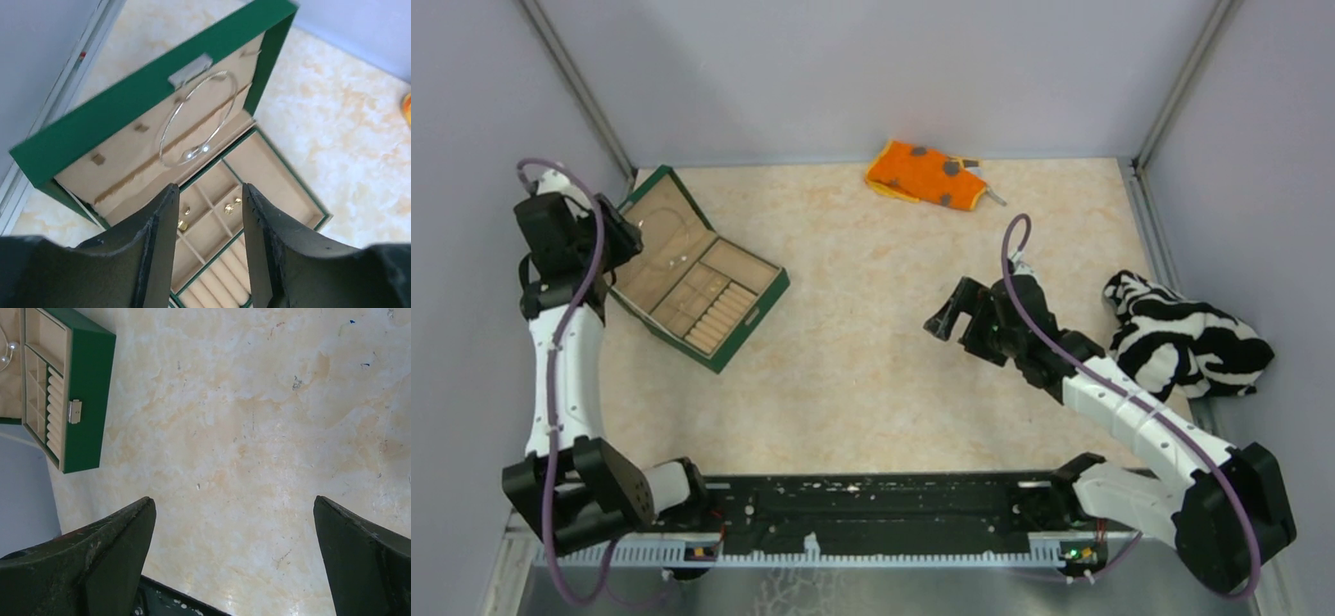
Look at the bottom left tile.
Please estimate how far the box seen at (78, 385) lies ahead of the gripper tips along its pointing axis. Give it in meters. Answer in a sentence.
The box seen at (78, 385) lies ahead of the gripper tips, along the gripper axis, by 0.255m.
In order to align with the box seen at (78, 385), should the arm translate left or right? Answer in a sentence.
Aligning the TCP with the box seen at (78, 385) requires a shift to the left.
